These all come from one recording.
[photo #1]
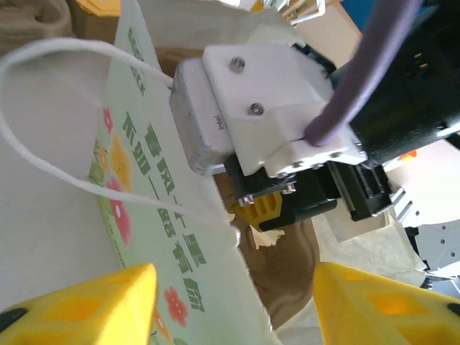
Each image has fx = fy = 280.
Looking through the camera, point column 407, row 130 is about 12.5 centimeters away.
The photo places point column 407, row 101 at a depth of 12.0 centimeters.
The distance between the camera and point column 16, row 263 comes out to 28.0 centimeters.
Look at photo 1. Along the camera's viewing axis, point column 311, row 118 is 8.6 centimeters out.
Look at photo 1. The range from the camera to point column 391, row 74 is 12.2 centimeters.
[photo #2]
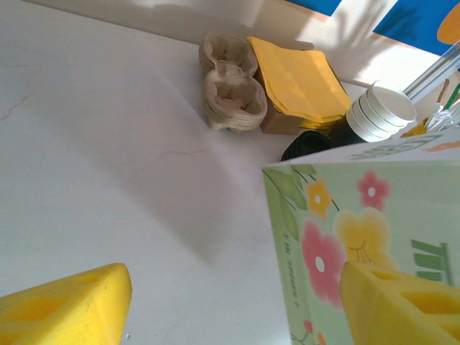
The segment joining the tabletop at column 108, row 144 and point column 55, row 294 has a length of 36.9 centimeters.
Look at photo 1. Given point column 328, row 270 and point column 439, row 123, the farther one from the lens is point column 439, row 123.
